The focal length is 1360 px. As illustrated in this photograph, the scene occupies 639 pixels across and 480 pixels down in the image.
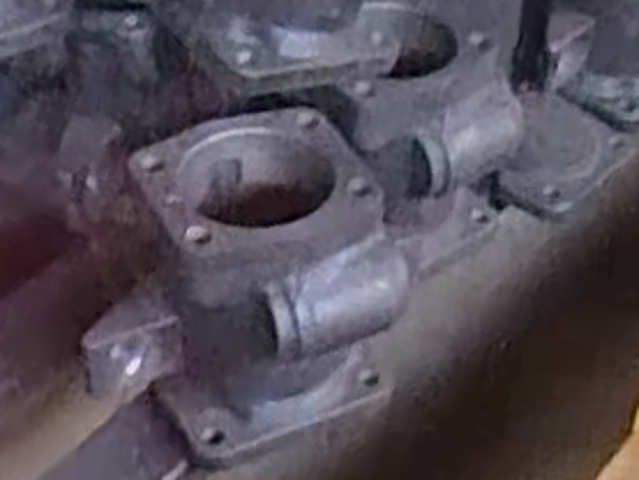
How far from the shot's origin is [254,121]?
68.0 centimetres

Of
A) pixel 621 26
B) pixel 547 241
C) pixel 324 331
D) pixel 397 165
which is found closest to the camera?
pixel 324 331

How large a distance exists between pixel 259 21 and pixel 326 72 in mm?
46

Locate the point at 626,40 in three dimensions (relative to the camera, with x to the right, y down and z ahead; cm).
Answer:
(20.0, -13.0, 87.4)

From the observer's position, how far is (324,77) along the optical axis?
0.69 metres

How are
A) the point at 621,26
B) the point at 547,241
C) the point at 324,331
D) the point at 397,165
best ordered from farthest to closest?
the point at 547,241, the point at 621,26, the point at 397,165, the point at 324,331

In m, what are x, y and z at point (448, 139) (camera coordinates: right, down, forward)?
(0.070, -0.054, 0.731)

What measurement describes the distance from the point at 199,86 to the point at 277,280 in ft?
0.48

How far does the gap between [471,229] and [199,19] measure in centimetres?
21.7

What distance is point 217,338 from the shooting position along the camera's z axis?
2.227 feet

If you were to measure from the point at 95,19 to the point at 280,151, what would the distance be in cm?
12.3

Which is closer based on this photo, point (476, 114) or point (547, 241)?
point (476, 114)

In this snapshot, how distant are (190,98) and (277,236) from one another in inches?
5.75

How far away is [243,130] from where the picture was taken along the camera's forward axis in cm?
68.0

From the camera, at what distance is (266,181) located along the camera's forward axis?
0.70 m

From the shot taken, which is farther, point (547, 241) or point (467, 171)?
point (547, 241)

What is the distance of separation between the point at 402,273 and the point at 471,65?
0.441 ft

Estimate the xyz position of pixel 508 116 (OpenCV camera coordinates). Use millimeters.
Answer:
(107, -70, 764)

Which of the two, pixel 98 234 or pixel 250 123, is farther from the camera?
pixel 98 234

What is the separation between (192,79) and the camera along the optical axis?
72.3 centimetres

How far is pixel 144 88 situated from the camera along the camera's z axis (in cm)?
73.8

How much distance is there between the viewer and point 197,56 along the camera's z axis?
71.1 cm

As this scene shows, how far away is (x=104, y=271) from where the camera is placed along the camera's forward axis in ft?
2.57
